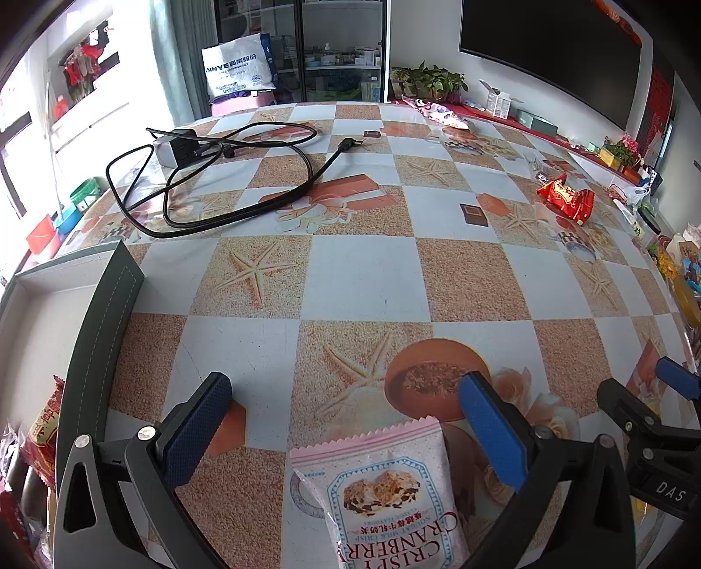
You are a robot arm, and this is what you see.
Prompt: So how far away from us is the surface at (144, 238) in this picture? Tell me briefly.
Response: I'd say 7.0 inches.

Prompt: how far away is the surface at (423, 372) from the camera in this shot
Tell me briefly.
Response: The camera is 4.6 inches from the surface at (423, 372).

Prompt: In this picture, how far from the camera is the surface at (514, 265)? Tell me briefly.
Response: Around 6.1 inches.

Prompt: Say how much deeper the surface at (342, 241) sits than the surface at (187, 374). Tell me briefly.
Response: Something like 2.0 inches.

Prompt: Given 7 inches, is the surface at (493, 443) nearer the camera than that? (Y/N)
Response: Y.

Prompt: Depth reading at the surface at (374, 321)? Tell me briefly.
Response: 5.2 inches, roughly.

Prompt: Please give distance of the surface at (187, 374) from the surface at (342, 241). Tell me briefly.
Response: approx 4.7 inches

